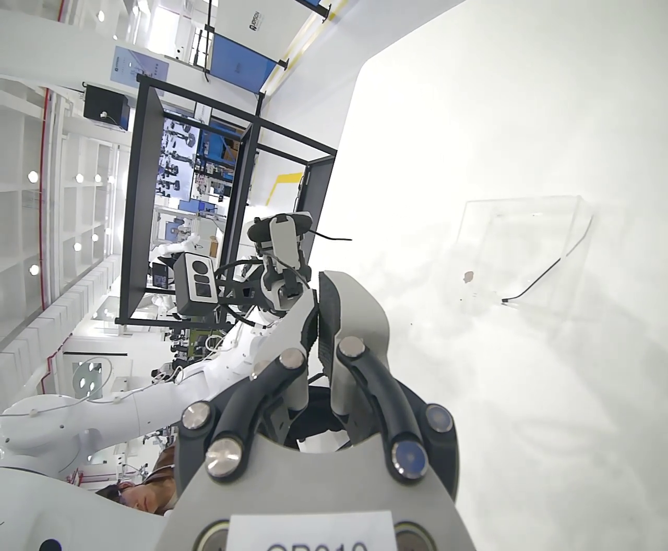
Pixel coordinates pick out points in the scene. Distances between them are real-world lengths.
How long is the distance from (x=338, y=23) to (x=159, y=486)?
10.731 feet

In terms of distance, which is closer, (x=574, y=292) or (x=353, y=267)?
(x=574, y=292)

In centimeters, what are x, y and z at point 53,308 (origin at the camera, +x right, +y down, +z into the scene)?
(-366.6, 54.7, 313.0)

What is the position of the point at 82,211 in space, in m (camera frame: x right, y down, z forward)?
(-3.735, -0.850, 3.629)

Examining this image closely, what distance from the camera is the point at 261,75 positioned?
10.542 ft

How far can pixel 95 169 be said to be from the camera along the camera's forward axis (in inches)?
145.64

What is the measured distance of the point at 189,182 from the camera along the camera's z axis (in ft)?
10.02

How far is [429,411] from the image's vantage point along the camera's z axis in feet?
0.23

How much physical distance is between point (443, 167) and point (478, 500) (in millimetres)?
376

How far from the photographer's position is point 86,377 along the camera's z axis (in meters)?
3.34

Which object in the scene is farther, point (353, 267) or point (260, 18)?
point (260, 18)

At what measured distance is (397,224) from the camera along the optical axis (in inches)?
15.37

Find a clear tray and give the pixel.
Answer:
[486,234]

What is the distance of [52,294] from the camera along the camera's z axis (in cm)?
330.7

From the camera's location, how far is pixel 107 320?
3764mm

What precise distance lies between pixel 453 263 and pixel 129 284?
88.9cm

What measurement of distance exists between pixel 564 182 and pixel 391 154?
26.7cm

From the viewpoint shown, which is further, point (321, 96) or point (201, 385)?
point (321, 96)
